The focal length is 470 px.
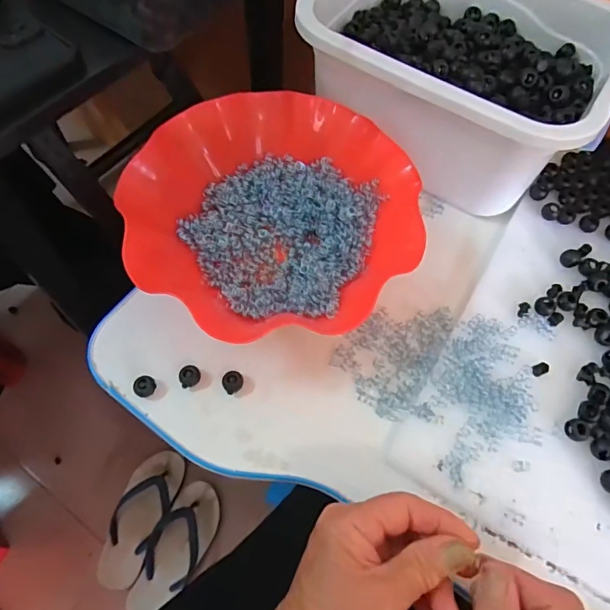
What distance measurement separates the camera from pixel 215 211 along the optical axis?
0.412 m

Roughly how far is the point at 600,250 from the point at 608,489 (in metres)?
0.199

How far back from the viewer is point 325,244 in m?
0.391

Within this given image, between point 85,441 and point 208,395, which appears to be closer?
point 208,395

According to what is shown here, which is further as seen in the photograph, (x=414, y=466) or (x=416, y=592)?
(x=414, y=466)

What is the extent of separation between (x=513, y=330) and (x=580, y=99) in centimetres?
18.3

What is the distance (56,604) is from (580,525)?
901mm

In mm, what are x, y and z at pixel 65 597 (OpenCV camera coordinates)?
(-427, 521, 844)

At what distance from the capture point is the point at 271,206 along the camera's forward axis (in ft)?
1.365

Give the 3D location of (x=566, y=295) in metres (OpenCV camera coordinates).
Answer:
(0.212, -0.008, 0.384)

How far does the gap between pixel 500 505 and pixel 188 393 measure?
0.232 meters

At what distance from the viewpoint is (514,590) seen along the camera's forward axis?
0.253m

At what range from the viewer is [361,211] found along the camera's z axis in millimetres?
393

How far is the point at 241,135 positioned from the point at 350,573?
13.57 inches

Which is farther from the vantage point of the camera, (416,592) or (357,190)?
(357,190)

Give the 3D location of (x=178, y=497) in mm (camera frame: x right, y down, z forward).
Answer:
(-240, 365, 898)

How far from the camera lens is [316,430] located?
1.135ft

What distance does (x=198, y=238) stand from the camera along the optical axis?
0.394 meters

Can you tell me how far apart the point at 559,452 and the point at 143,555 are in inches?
30.63

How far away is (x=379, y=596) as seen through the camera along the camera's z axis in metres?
0.248

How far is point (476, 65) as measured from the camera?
37.5cm

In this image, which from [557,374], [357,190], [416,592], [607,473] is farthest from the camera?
[357,190]

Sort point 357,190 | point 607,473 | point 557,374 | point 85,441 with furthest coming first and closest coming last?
point 85,441, point 357,190, point 557,374, point 607,473
